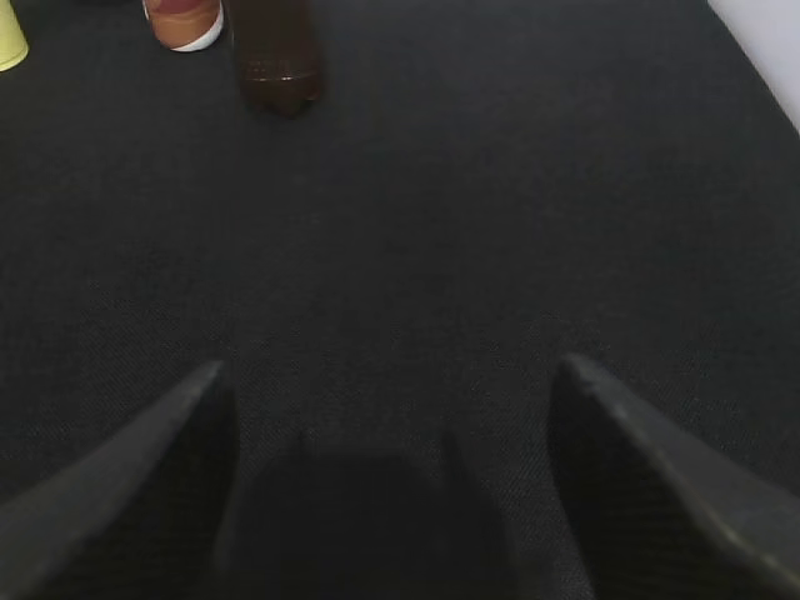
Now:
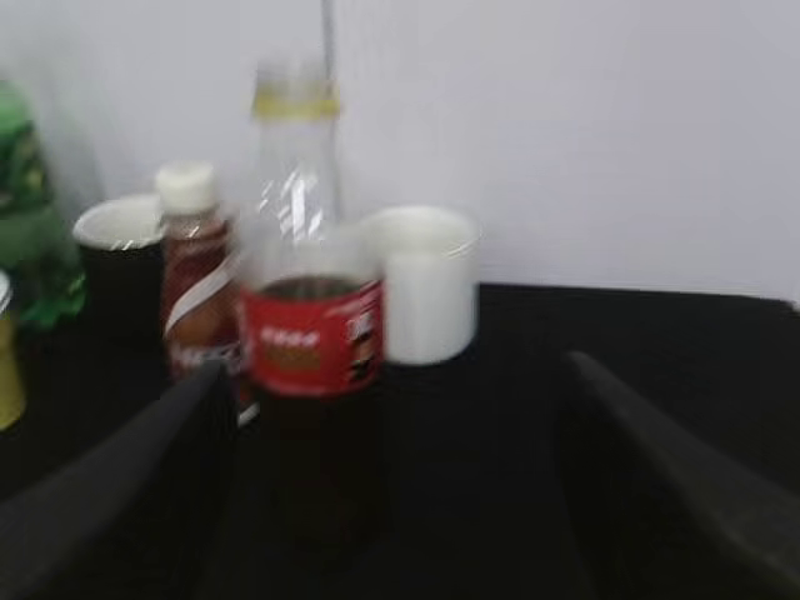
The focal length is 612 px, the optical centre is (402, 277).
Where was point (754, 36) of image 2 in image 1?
out of view
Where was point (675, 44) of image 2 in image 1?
out of view
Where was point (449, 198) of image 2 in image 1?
out of view
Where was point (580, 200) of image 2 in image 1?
out of view
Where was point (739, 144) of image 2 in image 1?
out of view
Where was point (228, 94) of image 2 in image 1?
out of view
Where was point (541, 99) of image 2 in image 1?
out of view
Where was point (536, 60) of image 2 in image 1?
out of view
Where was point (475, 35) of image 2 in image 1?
out of view
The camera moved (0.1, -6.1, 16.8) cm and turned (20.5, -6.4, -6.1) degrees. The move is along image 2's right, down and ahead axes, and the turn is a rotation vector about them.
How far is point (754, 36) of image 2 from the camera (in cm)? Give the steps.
Match in image 1: out of view, so can't triangulate
Depth: about 46.1 cm
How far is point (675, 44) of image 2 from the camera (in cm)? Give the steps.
Match in image 1: out of view, so can't triangulate
Depth: about 47.2 cm
